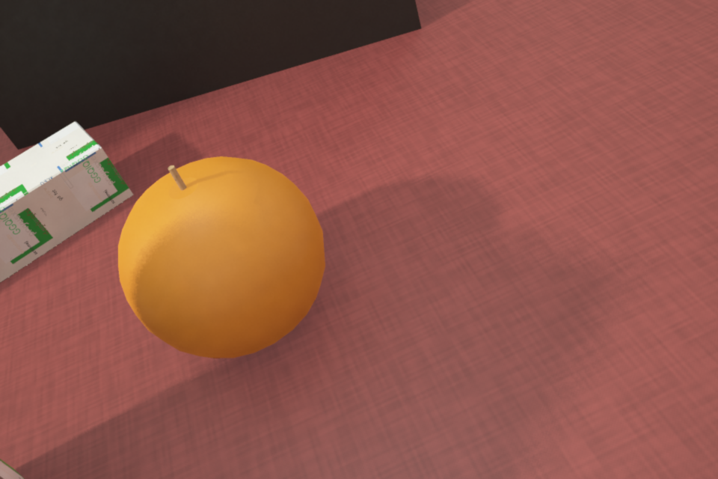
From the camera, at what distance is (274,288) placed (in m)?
0.243

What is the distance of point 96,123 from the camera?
46.9 centimetres

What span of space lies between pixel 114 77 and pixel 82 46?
0.090 feet

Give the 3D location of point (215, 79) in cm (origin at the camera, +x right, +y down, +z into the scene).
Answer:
(-9.8, -11.0, 45.4)

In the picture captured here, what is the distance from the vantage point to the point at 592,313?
0.254 metres

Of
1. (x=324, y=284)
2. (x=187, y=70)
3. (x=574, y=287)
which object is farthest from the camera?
(x=187, y=70)

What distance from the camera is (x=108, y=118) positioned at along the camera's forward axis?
46.7 cm

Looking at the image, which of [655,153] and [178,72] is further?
[178,72]

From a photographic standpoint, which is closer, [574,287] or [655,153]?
[574,287]

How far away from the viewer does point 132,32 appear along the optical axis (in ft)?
1.398

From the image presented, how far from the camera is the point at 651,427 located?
21.7 cm

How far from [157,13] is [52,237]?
0.510 feet

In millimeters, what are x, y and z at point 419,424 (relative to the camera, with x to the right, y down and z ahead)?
(22, 67, 241)

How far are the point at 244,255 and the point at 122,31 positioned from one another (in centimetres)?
26.0

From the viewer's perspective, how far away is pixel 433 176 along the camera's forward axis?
33.5cm

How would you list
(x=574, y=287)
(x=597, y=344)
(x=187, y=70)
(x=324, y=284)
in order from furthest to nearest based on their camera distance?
1. (x=187, y=70)
2. (x=324, y=284)
3. (x=574, y=287)
4. (x=597, y=344)

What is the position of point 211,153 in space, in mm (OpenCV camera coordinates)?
(-90, -52, 405)

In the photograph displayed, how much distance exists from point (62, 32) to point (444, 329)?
32.0 centimetres

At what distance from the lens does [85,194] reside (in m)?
0.377

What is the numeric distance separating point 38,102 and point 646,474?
430 mm

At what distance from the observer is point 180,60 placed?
442 millimetres

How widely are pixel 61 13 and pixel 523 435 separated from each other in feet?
1.213

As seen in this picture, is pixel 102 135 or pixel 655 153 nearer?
pixel 655 153
